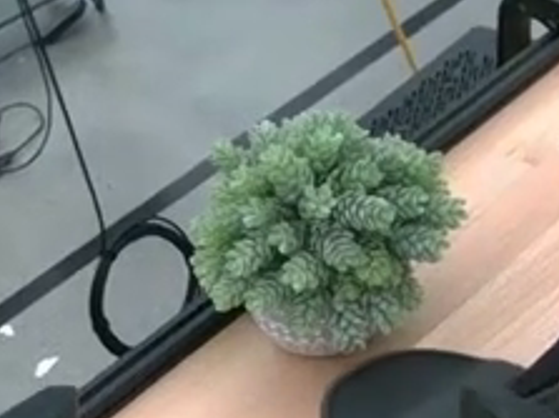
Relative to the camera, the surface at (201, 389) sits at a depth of 50.9 centimetres.
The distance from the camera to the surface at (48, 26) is 279.3 centimetres.
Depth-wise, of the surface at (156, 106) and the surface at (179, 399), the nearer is the surface at (179, 399).
